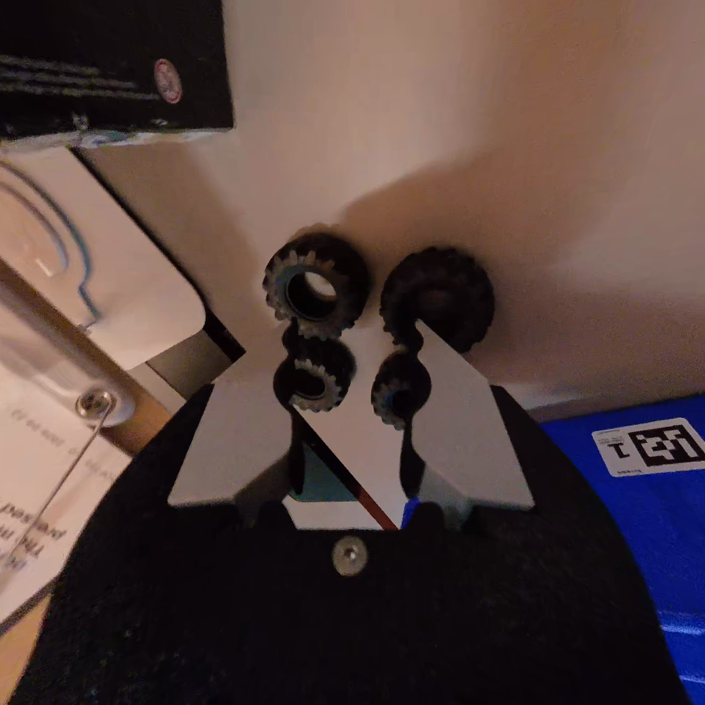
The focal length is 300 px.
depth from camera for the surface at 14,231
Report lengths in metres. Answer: 0.196 metres
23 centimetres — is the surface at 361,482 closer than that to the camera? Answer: no
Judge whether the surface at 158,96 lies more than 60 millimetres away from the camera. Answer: yes
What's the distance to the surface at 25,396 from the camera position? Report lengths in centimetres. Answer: 10.6 centimetres
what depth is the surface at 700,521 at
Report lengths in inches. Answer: 4.7 inches
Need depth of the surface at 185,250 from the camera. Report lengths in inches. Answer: 7.3 inches
